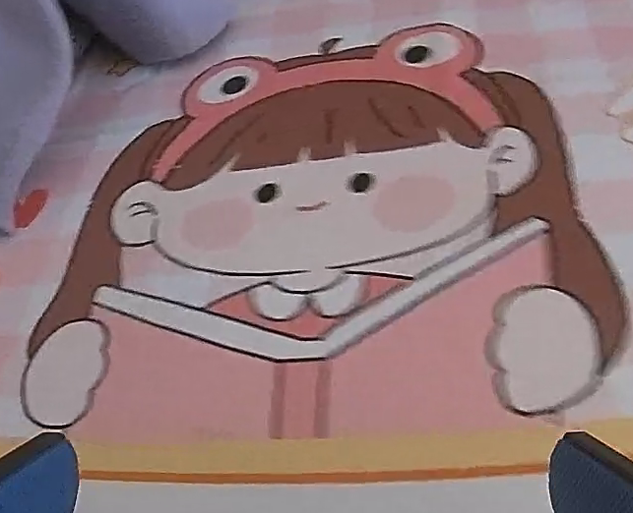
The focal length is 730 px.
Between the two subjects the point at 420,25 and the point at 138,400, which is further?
the point at 420,25

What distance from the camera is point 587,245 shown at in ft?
0.751

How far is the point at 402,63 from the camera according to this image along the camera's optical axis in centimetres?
31.9

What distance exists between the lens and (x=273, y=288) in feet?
0.809

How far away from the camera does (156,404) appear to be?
0.225 meters

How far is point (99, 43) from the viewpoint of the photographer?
0.398 m

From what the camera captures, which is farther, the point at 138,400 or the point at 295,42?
the point at 295,42

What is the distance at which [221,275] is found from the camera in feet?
0.843

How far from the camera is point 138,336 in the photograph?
0.808ft

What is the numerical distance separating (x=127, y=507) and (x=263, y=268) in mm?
94

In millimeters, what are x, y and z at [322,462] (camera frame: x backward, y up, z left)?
(-199, -57, -2)

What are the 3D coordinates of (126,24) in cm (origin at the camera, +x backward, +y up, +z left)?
(-34.2, 11.5, 9.3)

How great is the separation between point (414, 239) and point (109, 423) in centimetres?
11.7

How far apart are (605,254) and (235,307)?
123 mm

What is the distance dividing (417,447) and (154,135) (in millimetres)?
197

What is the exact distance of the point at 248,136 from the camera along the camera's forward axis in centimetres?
30.8

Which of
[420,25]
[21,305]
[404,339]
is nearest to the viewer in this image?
[404,339]

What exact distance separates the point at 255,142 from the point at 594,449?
220mm

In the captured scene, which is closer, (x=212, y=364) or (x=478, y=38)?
(x=212, y=364)

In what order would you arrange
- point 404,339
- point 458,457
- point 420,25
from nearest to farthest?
point 458,457
point 404,339
point 420,25

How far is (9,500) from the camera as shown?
0.307 feet

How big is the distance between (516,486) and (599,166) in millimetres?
126

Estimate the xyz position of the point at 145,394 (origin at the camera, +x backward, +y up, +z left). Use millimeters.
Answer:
(-228, -44, 55)
